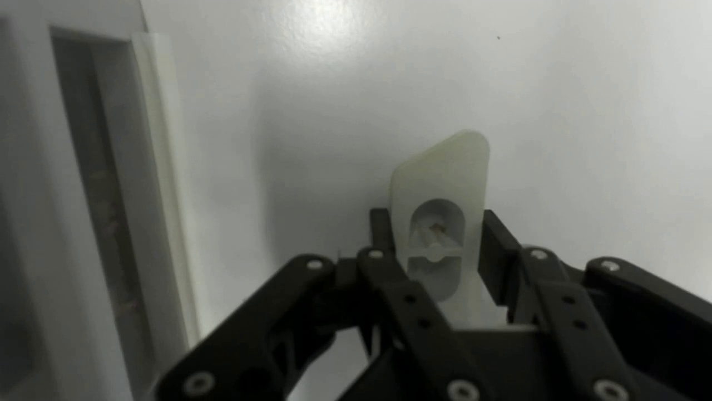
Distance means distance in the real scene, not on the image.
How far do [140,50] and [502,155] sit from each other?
0.149m

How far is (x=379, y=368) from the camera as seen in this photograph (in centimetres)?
8.4

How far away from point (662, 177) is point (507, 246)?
0.092 metres

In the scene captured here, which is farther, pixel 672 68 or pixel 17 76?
pixel 672 68

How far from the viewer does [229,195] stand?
17.9 centimetres

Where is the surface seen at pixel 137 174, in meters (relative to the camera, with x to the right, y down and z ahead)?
(-0.087, -0.011, 0.162)

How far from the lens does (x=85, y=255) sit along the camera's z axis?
0.118 metres

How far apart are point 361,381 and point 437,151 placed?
97mm

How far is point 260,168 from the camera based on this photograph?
17.5cm

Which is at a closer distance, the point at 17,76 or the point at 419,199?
the point at 17,76

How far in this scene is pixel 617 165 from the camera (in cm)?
17.2

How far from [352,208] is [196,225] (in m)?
0.071

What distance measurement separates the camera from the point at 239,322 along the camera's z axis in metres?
0.094

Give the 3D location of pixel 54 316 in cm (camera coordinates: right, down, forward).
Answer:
(-8.6, 3.2, 11.5)

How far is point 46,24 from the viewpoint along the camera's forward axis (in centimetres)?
10.6

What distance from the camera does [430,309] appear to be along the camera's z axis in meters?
0.093

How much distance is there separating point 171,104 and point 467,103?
122mm

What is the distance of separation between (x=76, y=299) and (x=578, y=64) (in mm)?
192

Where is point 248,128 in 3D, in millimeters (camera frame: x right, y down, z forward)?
(-46, -31, 171)

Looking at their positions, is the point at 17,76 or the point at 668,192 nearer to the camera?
the point at 17,76

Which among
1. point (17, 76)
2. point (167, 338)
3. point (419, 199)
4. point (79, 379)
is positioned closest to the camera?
point (17, 76)

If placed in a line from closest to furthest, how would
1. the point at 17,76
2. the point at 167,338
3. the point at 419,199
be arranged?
the point at 17,76 → the point at 419,199 → the point at 167,338

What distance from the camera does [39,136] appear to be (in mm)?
104
